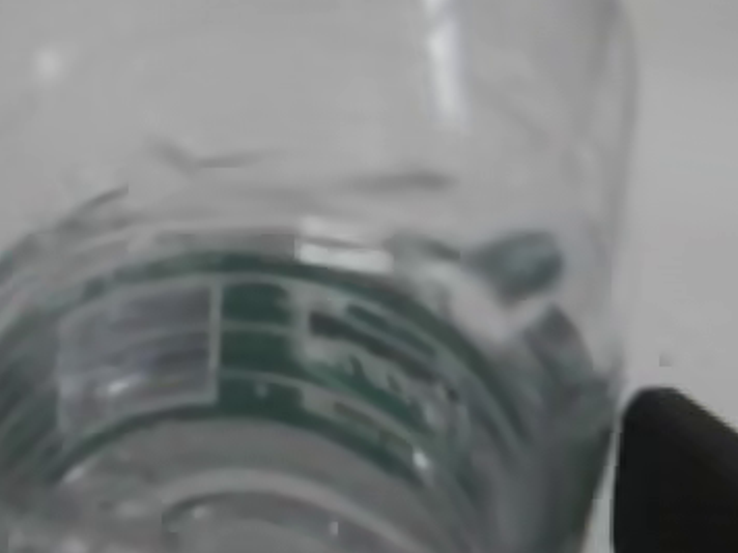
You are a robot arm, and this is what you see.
(1) Depth reading at the spot at pixel (625, 104)? Roughly is fine.
Solution: About 355 mm
(2) Depth reading at the spot at pixel (620, 253)? Roughly is fine.
Solution: About 280 mm
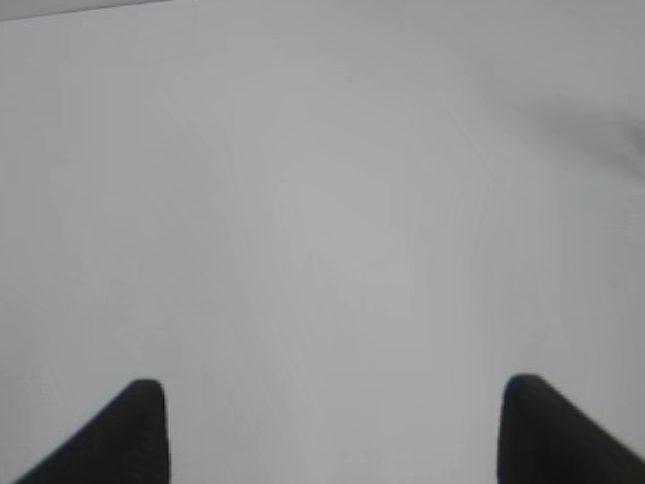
(3) Depth reading at the spot at pixel (591, 200)? Roughly is fine.
Solution: About 474 mm
(4) Depth reading at the spot at pixel (634, 38)? Roughly is fine.
Solution: About 600 mm
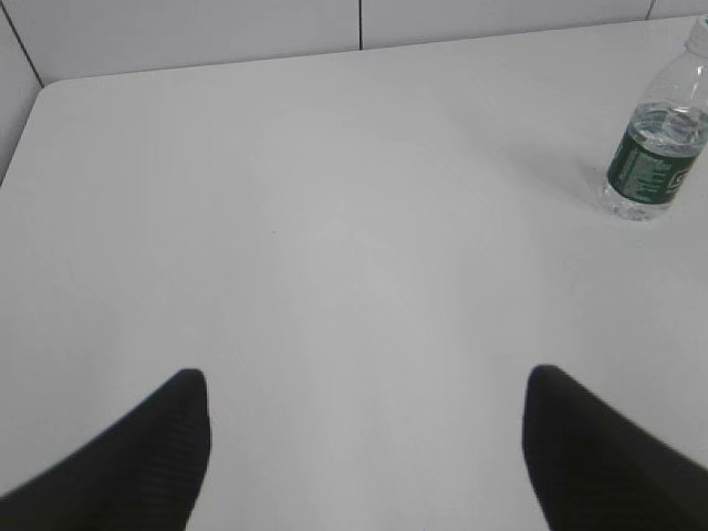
(5) Depth reading at the spot at pixel (297, 112)? Roughly is fine.
Solution: About 611 mm
(6) Depth reading at the spot at pixel (309, 243)? Roughly is fine.
Solution: About 471 mm
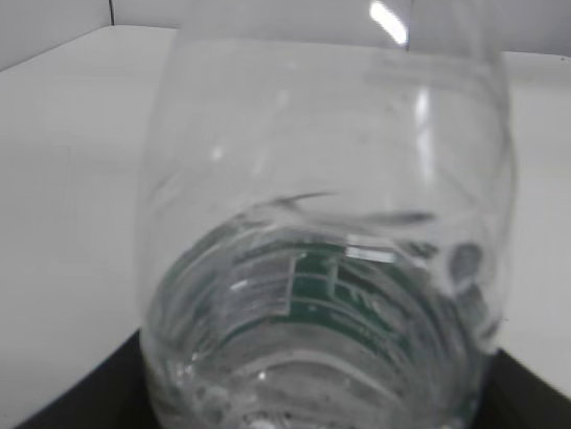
(7) Depth reading at the spot at pixel (44, 39)? Roughly is fine.
Solution: About 481 mm
(8) Depth reading at the spot at pixel (535, 48)? Roughly is fine.
Solution: About 583 mm
